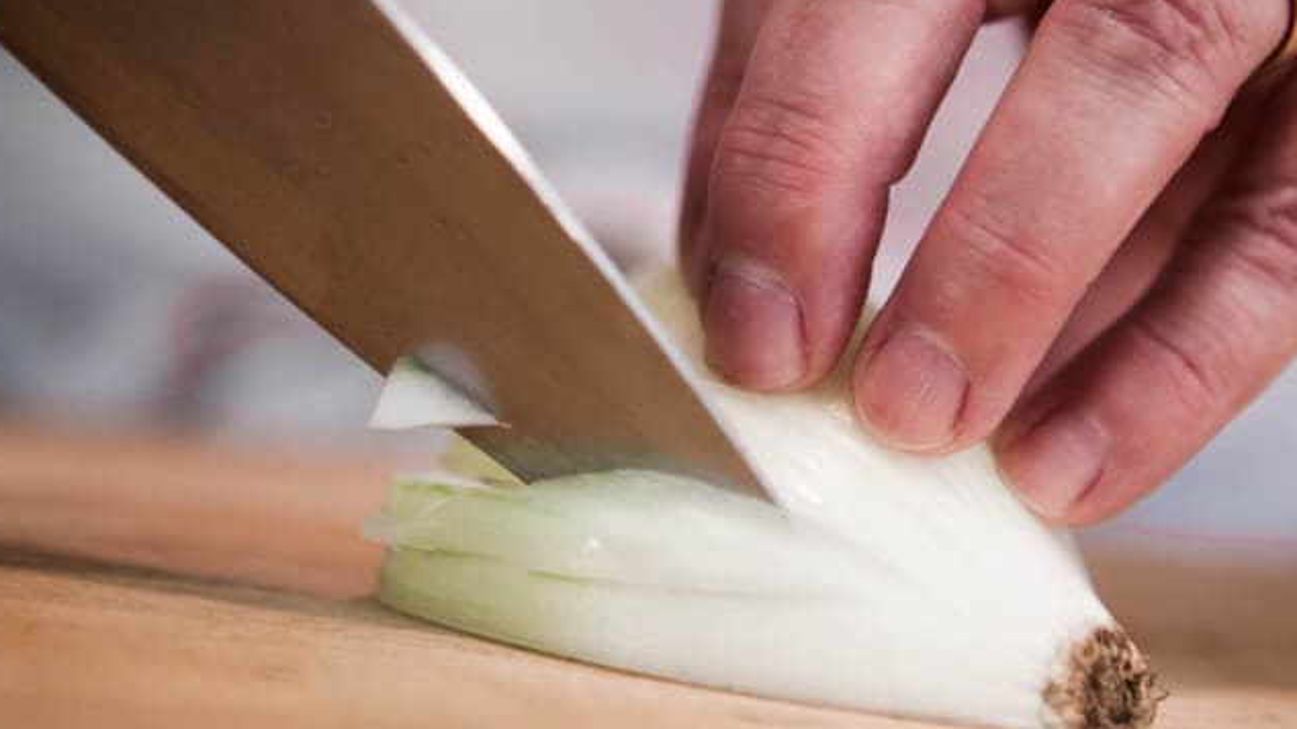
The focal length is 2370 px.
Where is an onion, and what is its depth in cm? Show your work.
Position in the image: (778, 574)
Edges: (385, 506), (1122, 629)
Size in the image = sqrt((1122 - 385)^2 + (629 - 506)^2) = 747 px
Actual size: about 8.0 cm
Depth = focal length * actual size / size in the image = 2370 * 8.0 / 747 = 25.4 cm
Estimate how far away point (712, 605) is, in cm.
25.0
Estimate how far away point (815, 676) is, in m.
0.25
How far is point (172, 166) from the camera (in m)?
0.25
